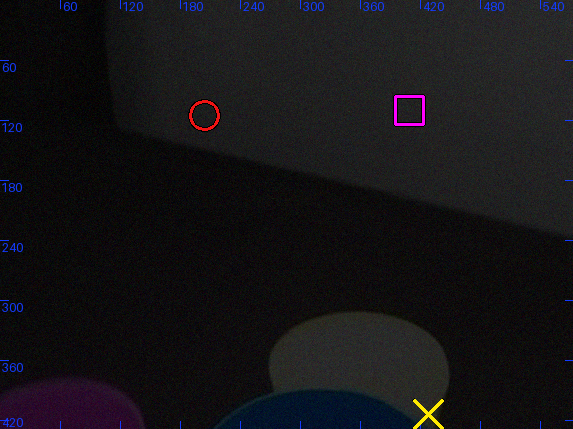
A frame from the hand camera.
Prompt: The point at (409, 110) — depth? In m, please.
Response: 0.855

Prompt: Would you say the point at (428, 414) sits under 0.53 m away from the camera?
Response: yep

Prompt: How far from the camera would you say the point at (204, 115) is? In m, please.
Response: 1.044

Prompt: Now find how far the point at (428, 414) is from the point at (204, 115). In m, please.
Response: 0.836

